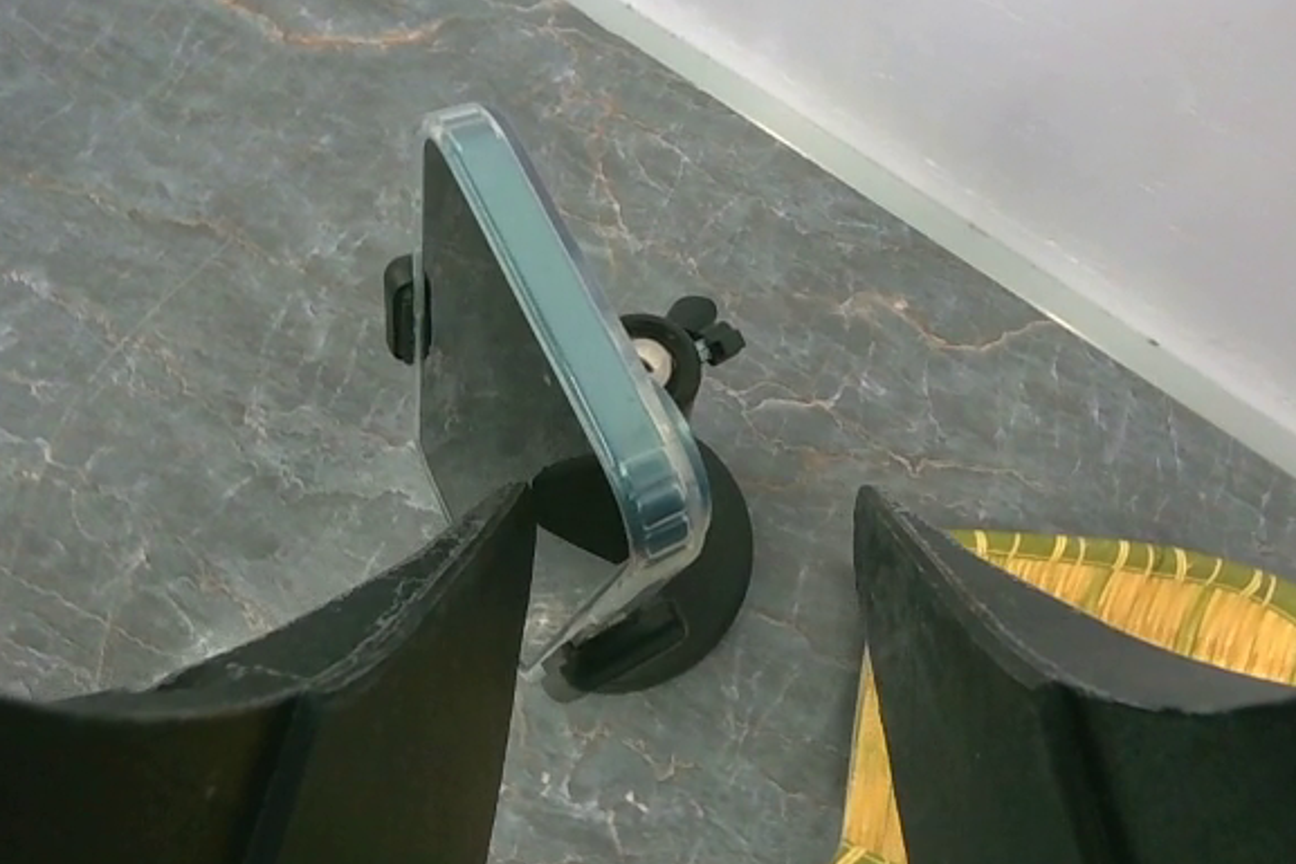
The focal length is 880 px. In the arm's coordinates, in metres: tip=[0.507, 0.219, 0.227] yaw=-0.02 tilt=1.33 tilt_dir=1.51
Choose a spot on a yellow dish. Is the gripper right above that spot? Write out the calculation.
Yellow dish: pixel (1225, 624)
Spot straight below the gripper: (619, 683)
Offset right in the image ≈ 0.242 m
Offset up in the image ≈ 0.021 m
Image right, in the arm's axes = (cos(yaw), sin(yaw)) = (cos(-0.02), sin(-0.02)) = (1.000, -0.020)
Image up, in the arm's axes = (-sin(yaw), cos(yaw)) = (0.020, 1.000)
Move = offset right × image right + offset up × image up = 0.242 × (1.000, -0.020) + 0.021 × (0.020, 1.000) = (0.242, 0.016) m
Target = tip + move = (0.507, 0.219) + (0.242, 0.016) = (0.749, 0.235) m
Length of the move = √(0.242² + 0.016²) = 0.243 m
Lined up (within 0.02 m)? 0.243 ≥ 0.02, so no
